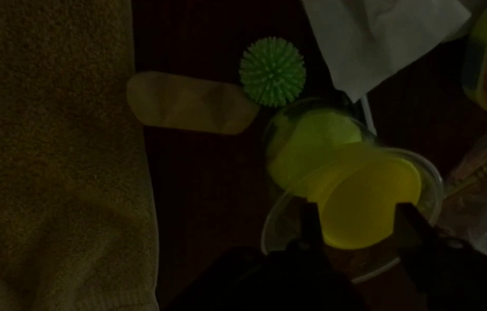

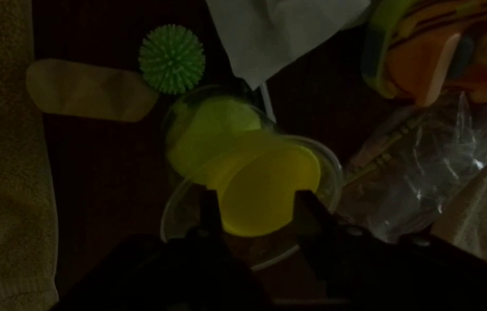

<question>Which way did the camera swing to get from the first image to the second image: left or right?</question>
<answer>right</answer>
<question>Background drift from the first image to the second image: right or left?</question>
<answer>left</answer>
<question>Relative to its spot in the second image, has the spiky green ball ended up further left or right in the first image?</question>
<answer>right</answer>
